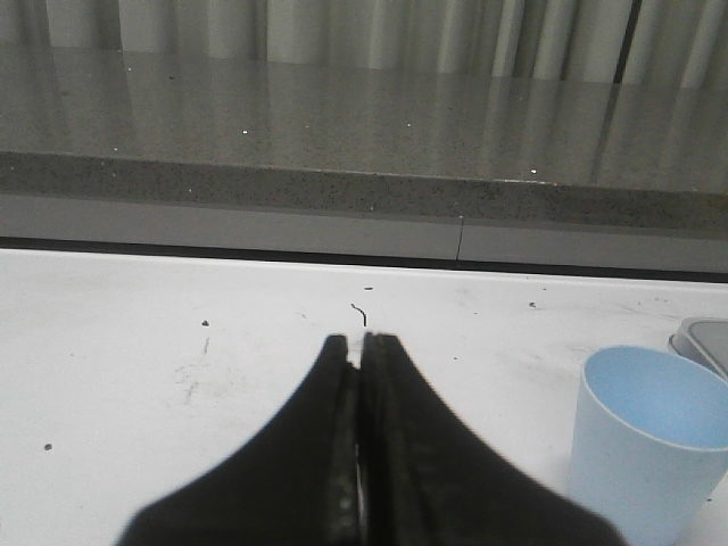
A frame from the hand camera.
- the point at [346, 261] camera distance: 56 centimetres
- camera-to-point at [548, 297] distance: 52 centimetres
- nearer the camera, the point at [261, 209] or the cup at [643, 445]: The cup at [643, 445]
